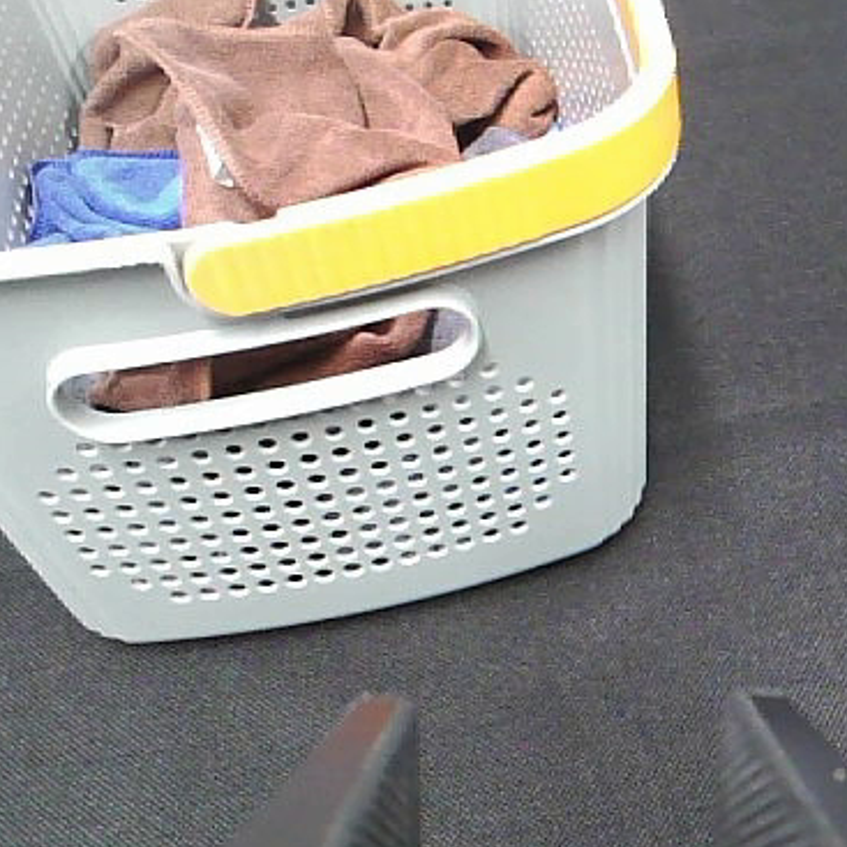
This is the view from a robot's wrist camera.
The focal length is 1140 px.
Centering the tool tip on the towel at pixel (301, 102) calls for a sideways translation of 4.3 inches left.
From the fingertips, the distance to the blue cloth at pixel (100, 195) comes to 17.6 inches.
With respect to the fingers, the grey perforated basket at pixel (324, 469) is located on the left.
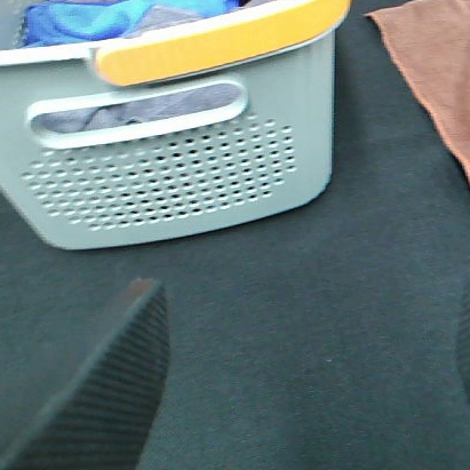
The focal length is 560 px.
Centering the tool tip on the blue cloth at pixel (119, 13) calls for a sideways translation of 6.4 inches left.
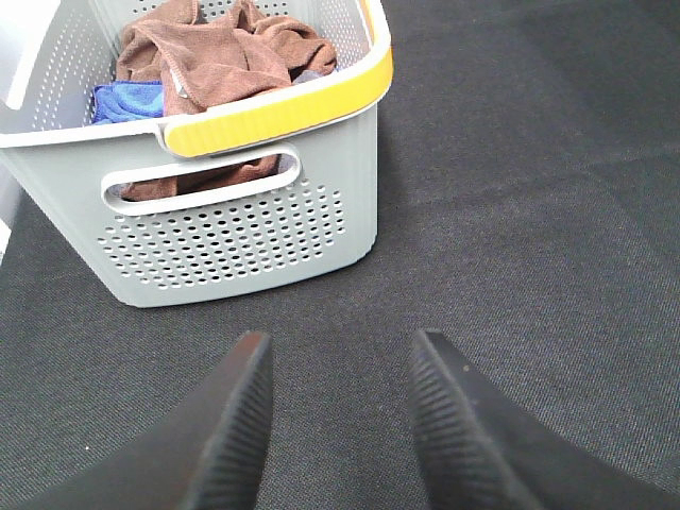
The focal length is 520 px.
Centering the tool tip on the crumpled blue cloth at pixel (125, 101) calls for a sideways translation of 7.5 inches left.
